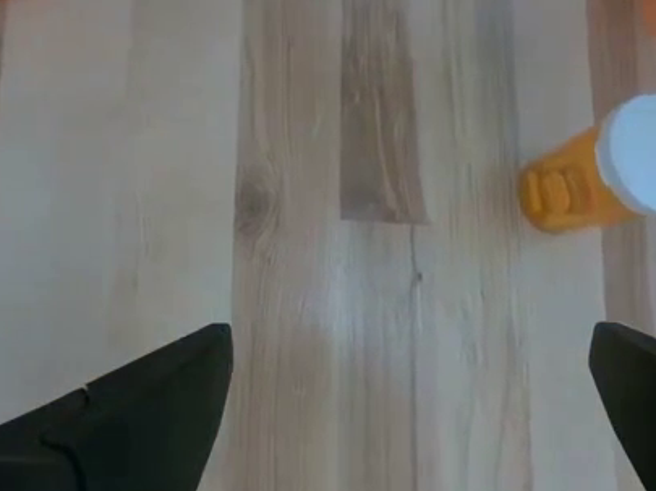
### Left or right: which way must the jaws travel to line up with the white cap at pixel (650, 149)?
right

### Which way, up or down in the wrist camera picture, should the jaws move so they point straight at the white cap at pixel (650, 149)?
up

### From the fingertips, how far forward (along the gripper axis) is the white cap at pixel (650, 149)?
around 9.4 cm

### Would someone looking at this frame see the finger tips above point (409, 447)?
yes

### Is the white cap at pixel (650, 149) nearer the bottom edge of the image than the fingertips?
no

